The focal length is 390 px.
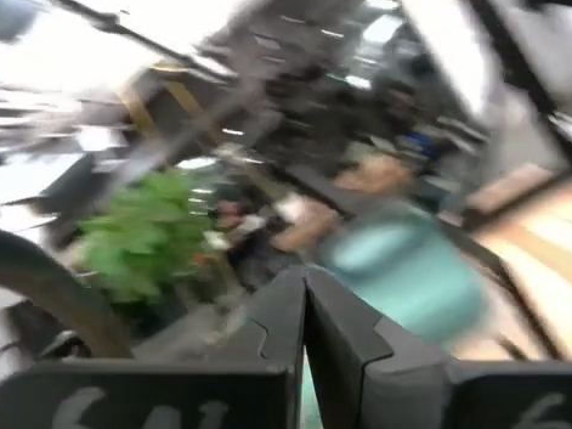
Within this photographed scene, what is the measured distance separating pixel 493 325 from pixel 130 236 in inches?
18.56

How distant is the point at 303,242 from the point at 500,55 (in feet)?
5.405

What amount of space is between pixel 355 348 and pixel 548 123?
32.12 inches

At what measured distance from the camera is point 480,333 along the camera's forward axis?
0.238 metres

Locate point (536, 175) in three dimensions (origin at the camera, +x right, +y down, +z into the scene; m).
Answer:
(0.495, -0.077, 0.796)

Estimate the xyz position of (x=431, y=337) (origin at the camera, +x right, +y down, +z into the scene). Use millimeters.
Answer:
(87, 74, 239)

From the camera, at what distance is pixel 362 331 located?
7.0 centimetres

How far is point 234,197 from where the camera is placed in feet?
12.470

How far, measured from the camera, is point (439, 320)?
0.786 ft

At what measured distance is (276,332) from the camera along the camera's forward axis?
0.068m

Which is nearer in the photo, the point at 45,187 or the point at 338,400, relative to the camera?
the point at 338,400

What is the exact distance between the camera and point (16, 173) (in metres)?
3.889

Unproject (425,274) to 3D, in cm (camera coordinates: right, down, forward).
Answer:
(10.5, 4.5, 30.1)

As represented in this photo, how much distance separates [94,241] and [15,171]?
4178 millimetres

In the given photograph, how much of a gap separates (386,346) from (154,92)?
440.9cm

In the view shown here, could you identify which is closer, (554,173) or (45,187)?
(554,173)

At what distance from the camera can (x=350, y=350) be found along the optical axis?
0.065 metres

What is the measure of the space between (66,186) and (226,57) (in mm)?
2154

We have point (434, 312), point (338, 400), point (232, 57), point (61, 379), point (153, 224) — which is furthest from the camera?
point (232, 57)

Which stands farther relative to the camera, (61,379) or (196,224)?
(196,224)

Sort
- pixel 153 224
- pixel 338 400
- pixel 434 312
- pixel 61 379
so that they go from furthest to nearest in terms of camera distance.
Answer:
pixel 153 224, pixel 434 312, pixel 338 400, pixel 61 379

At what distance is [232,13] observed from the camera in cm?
378.9

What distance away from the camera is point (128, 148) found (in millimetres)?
4146
